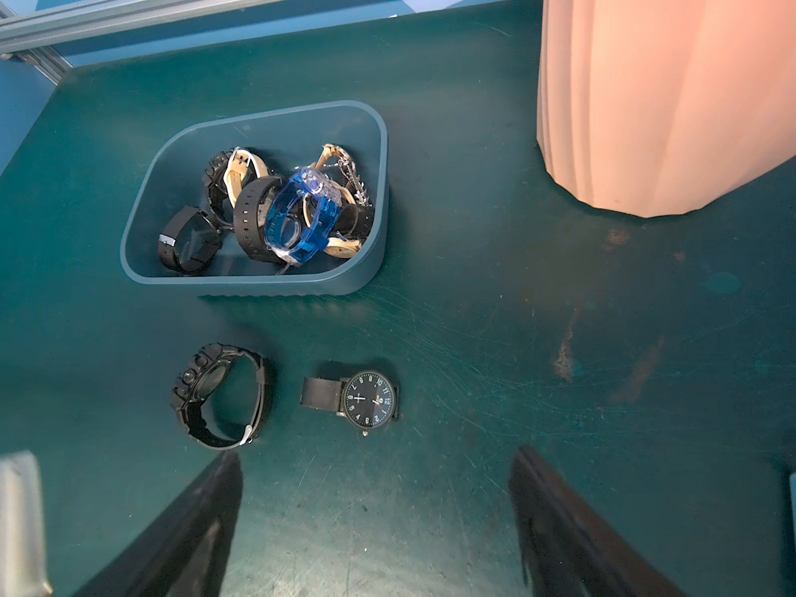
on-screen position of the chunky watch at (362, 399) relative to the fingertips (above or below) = above
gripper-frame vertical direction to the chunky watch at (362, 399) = down
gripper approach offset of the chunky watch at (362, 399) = 12.8 centimeters
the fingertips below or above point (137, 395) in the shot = below
